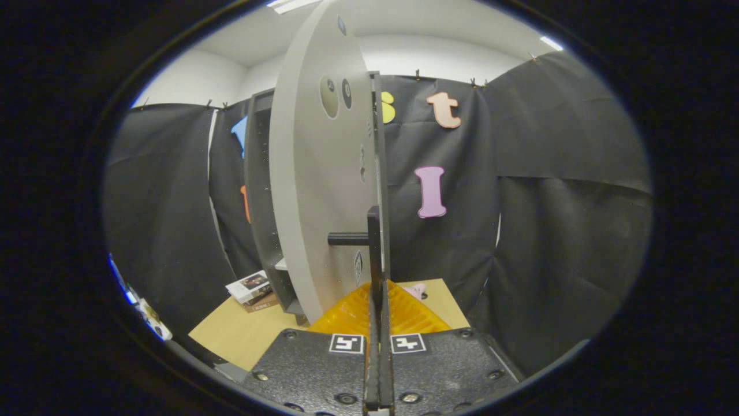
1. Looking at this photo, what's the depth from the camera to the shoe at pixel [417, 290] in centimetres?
77.9cm, roughly.
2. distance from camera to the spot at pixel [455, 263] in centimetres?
Close to 113.8cm.
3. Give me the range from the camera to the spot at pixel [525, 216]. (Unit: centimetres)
Roughly 80.3cm.
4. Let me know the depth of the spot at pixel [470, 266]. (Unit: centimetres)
Roughly 113.7cm from the viewpoint.
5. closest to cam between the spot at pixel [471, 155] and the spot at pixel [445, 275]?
That's the spot at pixel [471, 155].
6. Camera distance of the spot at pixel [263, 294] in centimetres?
It's about 70.6cm away.
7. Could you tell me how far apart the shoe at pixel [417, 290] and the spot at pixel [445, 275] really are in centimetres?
They're about 48.3cm apart.
